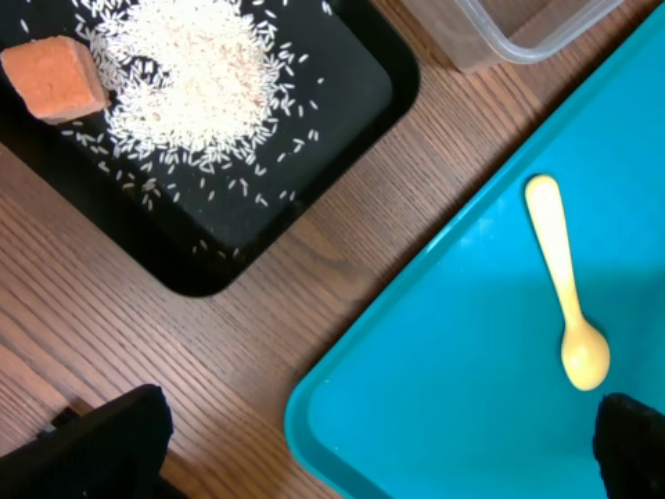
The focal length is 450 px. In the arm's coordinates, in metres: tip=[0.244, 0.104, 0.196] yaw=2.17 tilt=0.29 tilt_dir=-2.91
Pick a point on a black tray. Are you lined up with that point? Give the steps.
Black tray: at (362, 60)
Where the gripper would land: (348, 245)
Gap right in the picture ≈ 0.008 m
Gap up in the picture ≈ 0.114 m
Picture right, in the arm's axes = (cos(yaw), sin(yaw)) = (cos(2.17), sin(2.17)) = (-0.564, 0.826)
Picture up, in the arm's axes = (-sin(yaw), cos(yaw)) = (-0.826, -0.564)
Move = gap right × picture right + gap up × picture up = 0.008 × (-0.564, 0.826) + 0.114 × (-0.826, -0.564) = (-0.099, -0.058) m
New position = tip + move = (0.244, 0.104) + (-0.099, -0.058) = (0.145, 0.046) m
Distance to move = √((-0.099)² + (-0.058)²) = 0.115 m
Lined up (within 0.02 m)? 0.115 ≥ 0.02, so no
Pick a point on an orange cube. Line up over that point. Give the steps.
Orange cube: at (47, 64)
Where the gripper would land: (348, 245)
Gap right in the picture ≈ -0.158 m
Gap up in the picture ≈ 0.102 m
Picture right, in the arm's axes = (cos(yaw), sin(yaw)) = (cos(2.17), sin(2.17)) = (-0.564, 0.826)
Picture up, in the arm's axes = (-sin(yaw), cos(yaw)) = (-0.826, -0.564)
Move = gap right × picture right + gap up × picture up = -0.158 × (-0.564, 0.826) + 0.102 × (-0.826, -0.564) = (0.005, -0.188) m
New position = tip + move = (0.244, 0.104) + (0.005, -0.188) = (0.249, -0.084) m
Distance to move = √(0.005² + (-0.188)²) = 0.188 m
Already lined up (within 0.02 m)? 0.188 ≥ 0.02, so no
